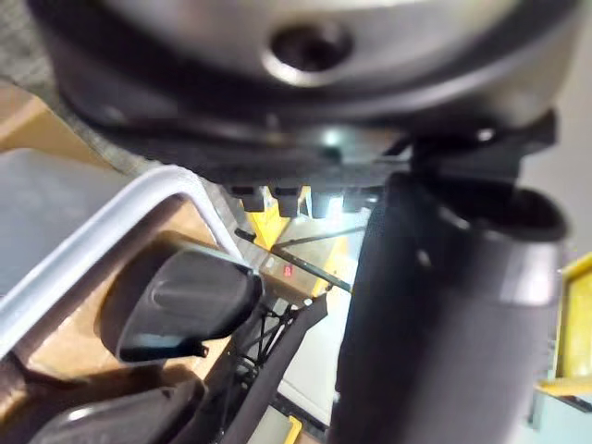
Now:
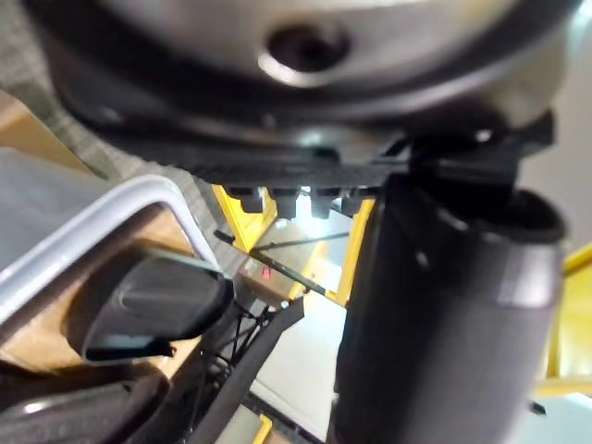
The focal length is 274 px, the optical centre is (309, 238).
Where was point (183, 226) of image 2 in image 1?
[206, 219]
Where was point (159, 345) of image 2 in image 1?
[191, 345]
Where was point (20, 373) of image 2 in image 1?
[51, 382]
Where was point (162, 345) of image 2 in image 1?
[194, 345]
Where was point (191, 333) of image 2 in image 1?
[221, 332]
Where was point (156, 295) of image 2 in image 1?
[186, 293]
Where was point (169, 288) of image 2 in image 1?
[199, 285]
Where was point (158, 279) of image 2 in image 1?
[187, 276]
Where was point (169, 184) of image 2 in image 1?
[188, 175]
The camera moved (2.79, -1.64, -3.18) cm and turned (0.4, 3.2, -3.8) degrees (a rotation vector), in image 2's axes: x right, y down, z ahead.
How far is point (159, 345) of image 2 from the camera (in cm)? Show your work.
Match in image 1: (191, 345)
Lens distortion: small
Corrected for the turn = (191, 345) rotated by (-0.4, -3.2, 3.8) degrees = (165, 341)
Parallax in x = 165 - 159 = 6 px, too small to triangulate
Depth by eye: about 44.6 cm
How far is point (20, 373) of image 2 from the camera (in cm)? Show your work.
Match in image 1: (51, 382)
Lens distortion: too large to triangulate
Depth by eye: about 28.9 cm
